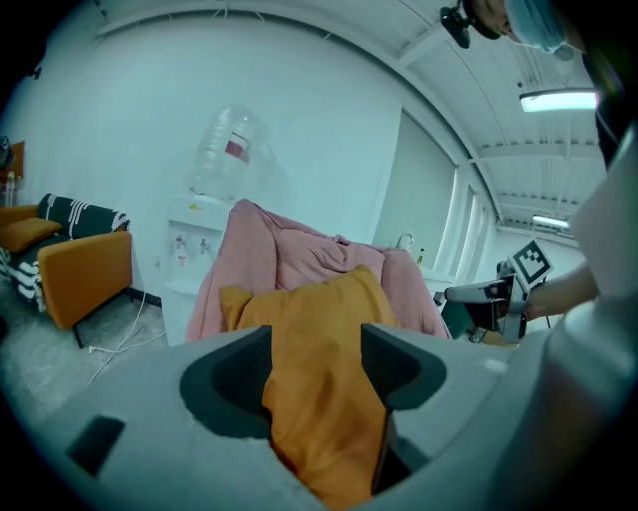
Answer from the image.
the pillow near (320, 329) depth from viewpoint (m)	0.202
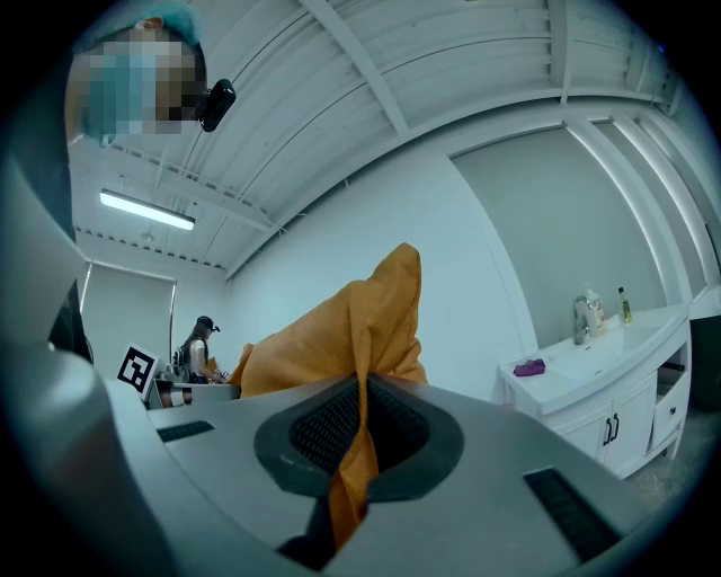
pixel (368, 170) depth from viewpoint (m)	1.594
